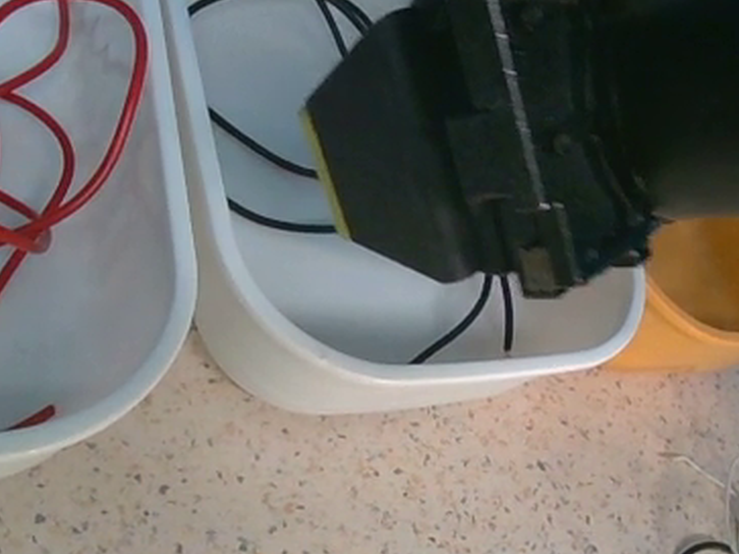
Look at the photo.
Pixel [689, 430] vs pixel [145, 131]: how much deeper into the scene is the first? Round it. Spell it out.
Fourteen centimetres
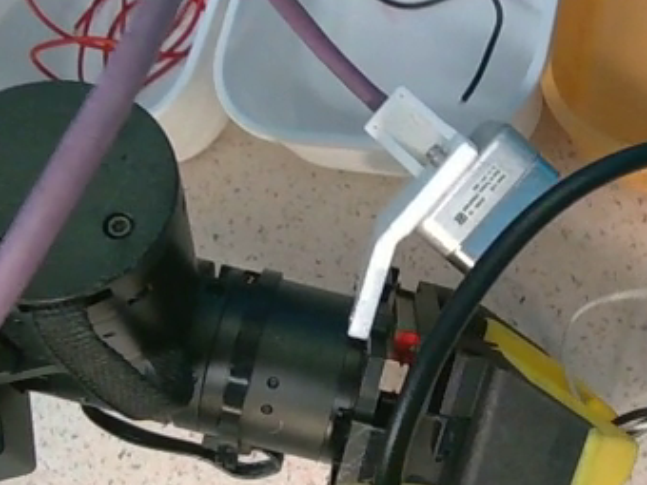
Pixel [448, 113] vs pixel [0, 252]: how much deeper into the scene is the first? Round it. Spell it out.
Twenty-five centimetres
